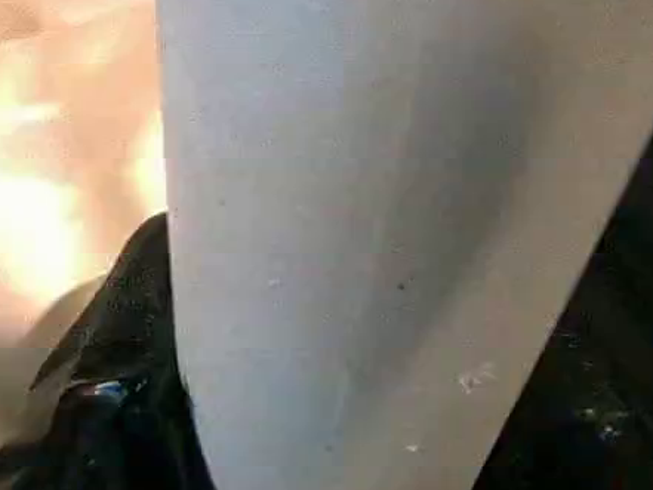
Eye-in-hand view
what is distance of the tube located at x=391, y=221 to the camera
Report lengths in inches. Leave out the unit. 2.0
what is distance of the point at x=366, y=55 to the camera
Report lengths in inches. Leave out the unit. 1.7
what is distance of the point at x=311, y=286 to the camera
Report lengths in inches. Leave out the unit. 2.2
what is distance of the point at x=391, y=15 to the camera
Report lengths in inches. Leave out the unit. 1.6
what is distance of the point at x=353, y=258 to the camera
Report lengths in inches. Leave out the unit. 2.1
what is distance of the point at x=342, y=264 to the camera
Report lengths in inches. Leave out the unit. 2.1
